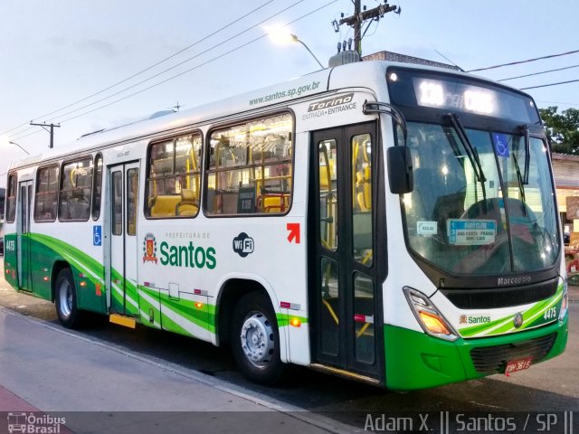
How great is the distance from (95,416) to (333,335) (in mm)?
2295

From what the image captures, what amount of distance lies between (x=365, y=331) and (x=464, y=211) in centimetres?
137

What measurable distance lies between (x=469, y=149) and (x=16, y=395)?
16.6 ft

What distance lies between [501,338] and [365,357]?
47.3 inches

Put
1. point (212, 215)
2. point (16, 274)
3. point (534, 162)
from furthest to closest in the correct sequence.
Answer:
point (16, 274), point (212, 215), point (534, 162)

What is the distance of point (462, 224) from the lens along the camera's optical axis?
5418 mm

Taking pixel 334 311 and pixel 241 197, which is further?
pixel 241 197

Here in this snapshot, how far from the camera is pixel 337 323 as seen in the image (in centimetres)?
582

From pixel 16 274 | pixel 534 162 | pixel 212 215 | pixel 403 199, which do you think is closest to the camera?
pixel 403 199

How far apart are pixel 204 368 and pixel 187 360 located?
0.59 m

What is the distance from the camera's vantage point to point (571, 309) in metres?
13.5

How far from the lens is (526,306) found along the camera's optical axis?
223 inches

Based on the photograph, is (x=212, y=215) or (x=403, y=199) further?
(x=212, y=215)

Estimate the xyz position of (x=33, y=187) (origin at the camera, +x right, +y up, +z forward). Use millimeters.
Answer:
(-4958, 568, 12047)

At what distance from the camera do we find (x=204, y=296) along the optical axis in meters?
7.49

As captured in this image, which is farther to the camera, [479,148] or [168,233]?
[168,233]

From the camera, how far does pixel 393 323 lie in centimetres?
520

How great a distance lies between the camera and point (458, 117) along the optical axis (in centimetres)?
568

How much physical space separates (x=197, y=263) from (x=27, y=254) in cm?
620

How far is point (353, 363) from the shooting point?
5.67 m

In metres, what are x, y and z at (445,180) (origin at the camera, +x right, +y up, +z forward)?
(1.37, 0.32, 5.48)

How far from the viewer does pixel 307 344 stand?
604 cm

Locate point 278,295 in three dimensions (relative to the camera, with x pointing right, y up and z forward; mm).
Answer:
(-116, -805, 6414)
